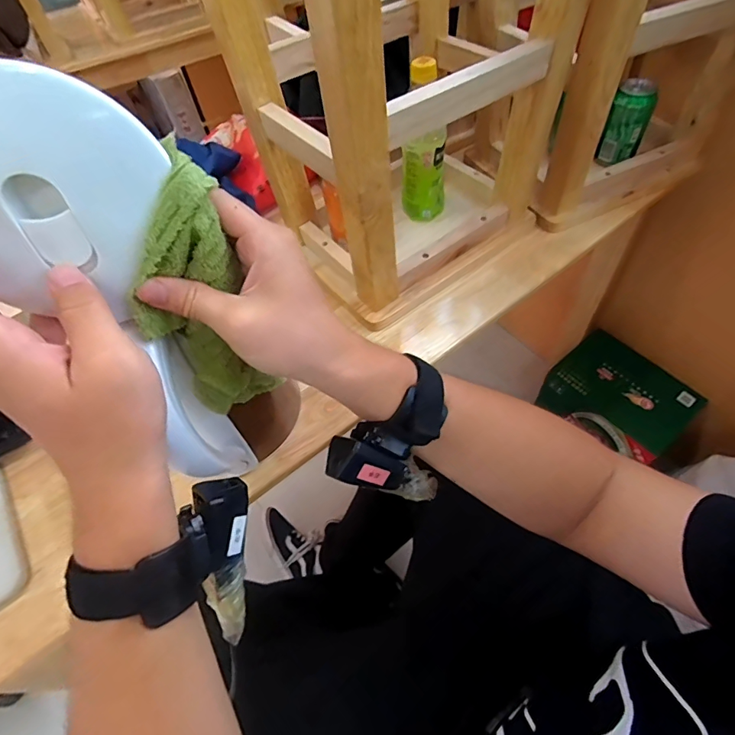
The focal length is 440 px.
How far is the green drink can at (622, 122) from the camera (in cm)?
67.2
